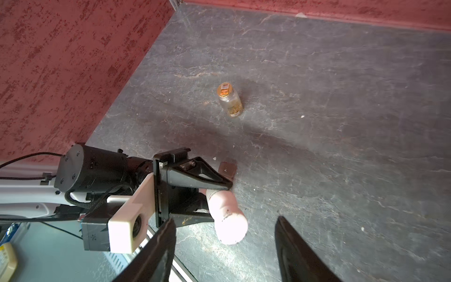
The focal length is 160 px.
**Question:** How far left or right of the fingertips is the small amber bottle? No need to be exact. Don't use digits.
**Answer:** Right nineteen millimetres

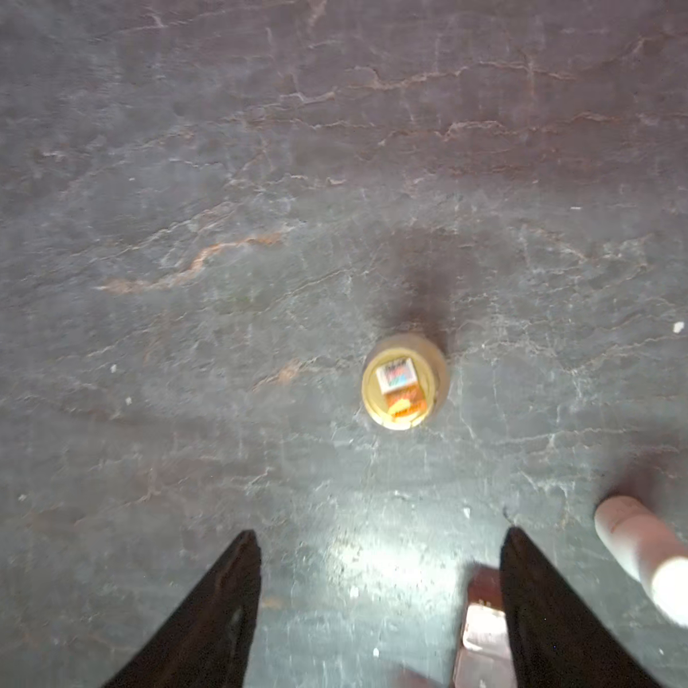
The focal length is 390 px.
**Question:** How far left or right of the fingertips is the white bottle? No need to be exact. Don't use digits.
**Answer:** Right one hundred fifty-two millimetres

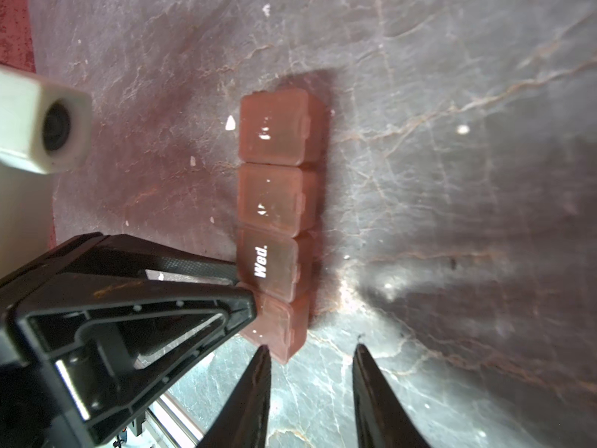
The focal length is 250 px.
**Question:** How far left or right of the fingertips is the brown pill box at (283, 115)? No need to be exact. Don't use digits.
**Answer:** Left nine millimetres

